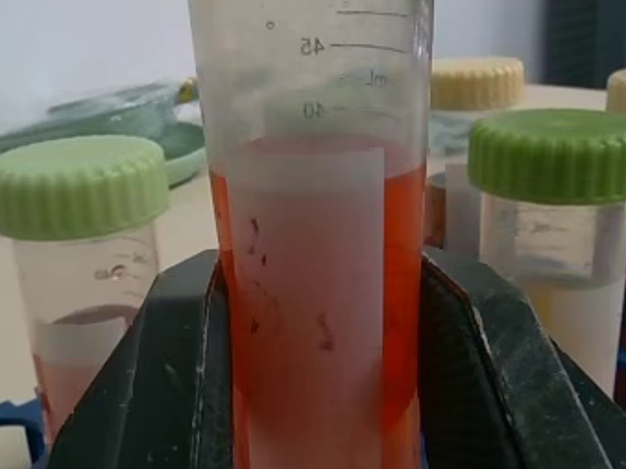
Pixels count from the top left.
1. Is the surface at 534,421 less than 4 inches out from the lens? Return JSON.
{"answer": true}
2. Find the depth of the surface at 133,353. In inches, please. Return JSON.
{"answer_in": 2.8}
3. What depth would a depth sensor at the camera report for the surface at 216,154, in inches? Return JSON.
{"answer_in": 3.3}
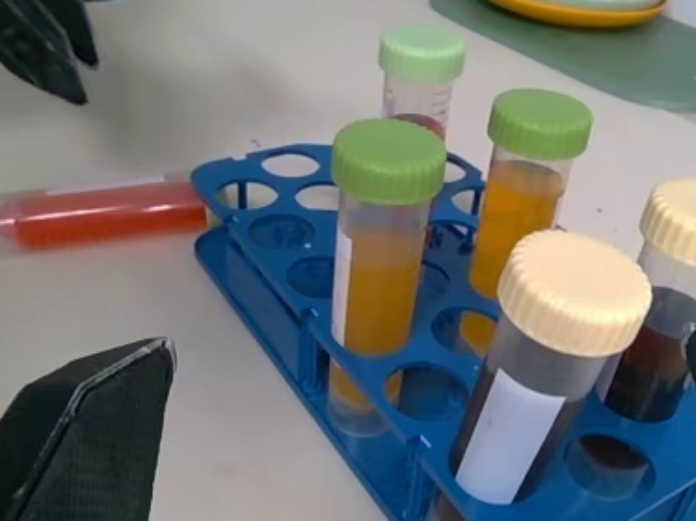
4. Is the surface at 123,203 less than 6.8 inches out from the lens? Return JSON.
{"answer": false}
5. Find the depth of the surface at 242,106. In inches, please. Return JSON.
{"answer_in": 20.2}
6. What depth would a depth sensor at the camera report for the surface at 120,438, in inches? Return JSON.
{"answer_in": 3.2}
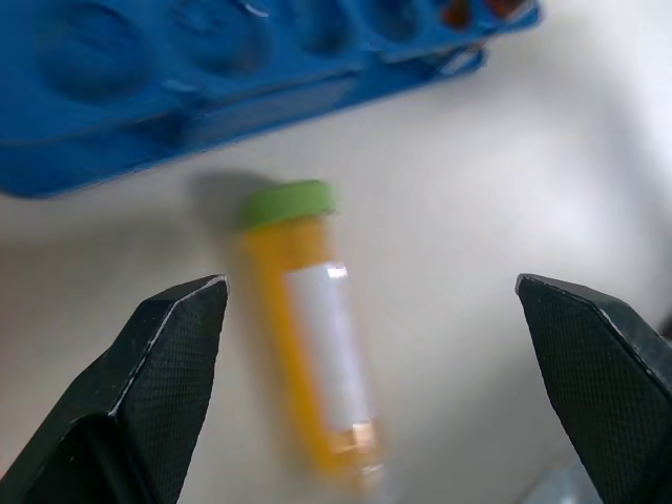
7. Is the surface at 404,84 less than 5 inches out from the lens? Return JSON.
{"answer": false}
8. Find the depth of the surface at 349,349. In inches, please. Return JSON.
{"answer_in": 5.6}
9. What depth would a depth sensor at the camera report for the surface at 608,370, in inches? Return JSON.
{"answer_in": 2.7}
